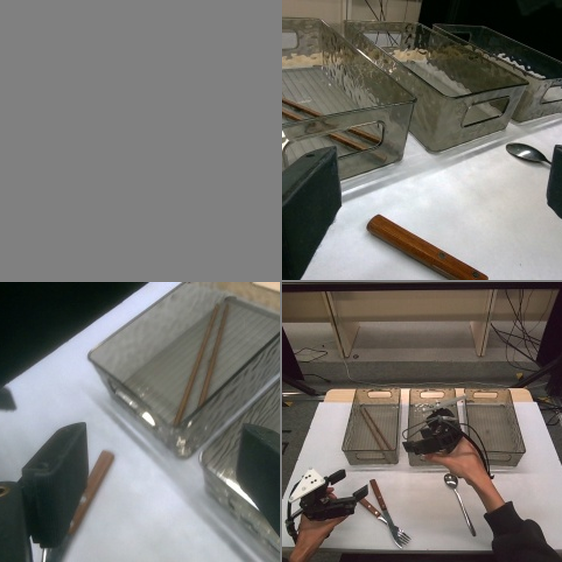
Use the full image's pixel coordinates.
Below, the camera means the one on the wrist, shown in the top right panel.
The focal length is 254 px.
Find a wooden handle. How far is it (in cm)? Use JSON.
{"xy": [424, 249], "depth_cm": 18.9}
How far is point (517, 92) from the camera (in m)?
0.327
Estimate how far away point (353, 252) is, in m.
0.188
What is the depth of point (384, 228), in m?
0.197
